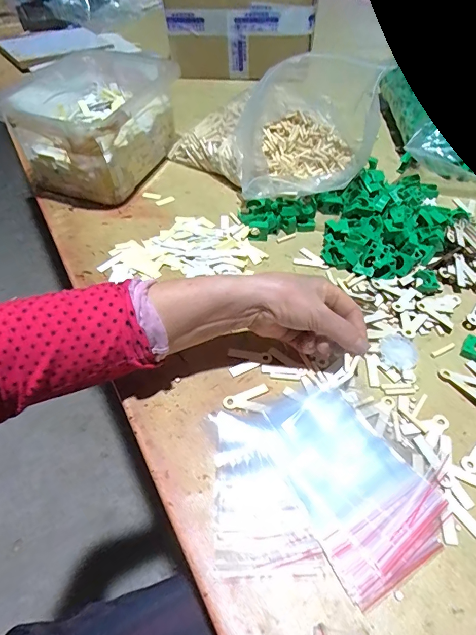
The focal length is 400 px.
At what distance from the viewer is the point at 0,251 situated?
1.57m

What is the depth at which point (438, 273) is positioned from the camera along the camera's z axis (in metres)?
0.47

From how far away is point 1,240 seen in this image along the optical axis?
1.57m

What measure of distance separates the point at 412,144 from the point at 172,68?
0.38 metres

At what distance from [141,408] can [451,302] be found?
357 mm

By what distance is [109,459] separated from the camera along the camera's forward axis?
103.7 cm

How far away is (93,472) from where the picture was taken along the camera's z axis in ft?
3.34

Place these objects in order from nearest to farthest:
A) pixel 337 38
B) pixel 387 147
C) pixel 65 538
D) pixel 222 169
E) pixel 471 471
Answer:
1. pixel 471 471
2. pixel 222 169
3. pixel 387 147
4. pixel 65 538
5. pixel 337 38

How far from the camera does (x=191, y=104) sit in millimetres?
790

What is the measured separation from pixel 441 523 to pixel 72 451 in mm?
980

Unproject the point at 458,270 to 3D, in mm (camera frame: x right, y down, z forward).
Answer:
(258, -55, 463)

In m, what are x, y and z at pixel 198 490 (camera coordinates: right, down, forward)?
(-0.032, 0.141, 0.323)

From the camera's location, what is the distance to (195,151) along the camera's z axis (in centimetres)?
61.7

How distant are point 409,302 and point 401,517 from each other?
227mm

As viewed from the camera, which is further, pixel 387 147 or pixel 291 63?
pixel 387 147

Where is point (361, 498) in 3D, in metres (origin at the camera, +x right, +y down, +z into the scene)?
(0.098, 0.145, 0.314)

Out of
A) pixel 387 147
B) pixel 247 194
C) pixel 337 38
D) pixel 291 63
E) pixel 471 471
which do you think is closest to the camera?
pixel 471 471

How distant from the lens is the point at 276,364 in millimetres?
400

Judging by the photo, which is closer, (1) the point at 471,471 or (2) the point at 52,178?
(1) the point at 471,471

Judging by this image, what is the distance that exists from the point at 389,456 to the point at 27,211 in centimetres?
168.6

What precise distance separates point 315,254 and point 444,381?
8.50 inches

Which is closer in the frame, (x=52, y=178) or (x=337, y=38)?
(x=52, y=178)

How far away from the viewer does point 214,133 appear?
0.61 m
